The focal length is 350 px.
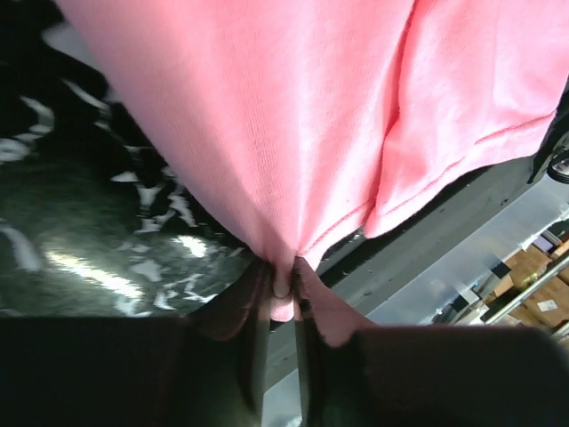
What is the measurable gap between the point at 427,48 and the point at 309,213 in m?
0.070

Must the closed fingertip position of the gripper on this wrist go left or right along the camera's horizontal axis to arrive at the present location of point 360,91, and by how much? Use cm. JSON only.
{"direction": "right", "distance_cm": 2.6}

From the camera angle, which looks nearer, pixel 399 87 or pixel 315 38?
pixel 315 38

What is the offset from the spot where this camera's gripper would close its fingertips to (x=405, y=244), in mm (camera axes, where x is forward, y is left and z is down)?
(106, -90, 1)

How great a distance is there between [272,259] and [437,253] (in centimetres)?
24.2

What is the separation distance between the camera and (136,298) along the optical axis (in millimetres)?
127

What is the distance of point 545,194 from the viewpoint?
43.8 cm

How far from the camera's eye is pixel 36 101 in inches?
2.63

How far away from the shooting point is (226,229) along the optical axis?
4.86 inches

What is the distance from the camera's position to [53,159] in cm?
7.6

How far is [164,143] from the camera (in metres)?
0.087

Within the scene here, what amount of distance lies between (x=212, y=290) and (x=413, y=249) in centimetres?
17.8

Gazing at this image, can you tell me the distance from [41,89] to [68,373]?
2.32 inches

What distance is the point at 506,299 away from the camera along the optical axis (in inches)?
123.86

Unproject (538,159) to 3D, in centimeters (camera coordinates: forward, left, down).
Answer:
(28.5, -21.0, -4.7)

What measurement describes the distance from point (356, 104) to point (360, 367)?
0.098m

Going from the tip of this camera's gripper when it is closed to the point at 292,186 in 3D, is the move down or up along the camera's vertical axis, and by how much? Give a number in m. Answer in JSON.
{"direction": "up", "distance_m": 0.030}

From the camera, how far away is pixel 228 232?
13.1cm

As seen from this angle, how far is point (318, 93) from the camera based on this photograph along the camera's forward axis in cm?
10.6

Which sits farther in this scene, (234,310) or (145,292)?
(145,292)

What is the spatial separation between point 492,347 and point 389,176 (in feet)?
0.425

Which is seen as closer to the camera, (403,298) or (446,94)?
(446,94)

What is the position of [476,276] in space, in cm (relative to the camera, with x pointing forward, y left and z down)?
(63.7, -35.4, 11.0)

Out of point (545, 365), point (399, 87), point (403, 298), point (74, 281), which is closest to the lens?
point (545, 365)

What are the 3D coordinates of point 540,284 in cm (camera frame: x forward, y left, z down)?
(307.3, -228.1, 60.5)

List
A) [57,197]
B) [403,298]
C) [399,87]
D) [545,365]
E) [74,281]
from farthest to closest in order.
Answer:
1. [403,298]
2. [399,87]
3. [74,281]
4. [57,197]
5. [545,365]

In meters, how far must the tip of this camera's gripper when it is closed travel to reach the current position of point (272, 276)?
0.013
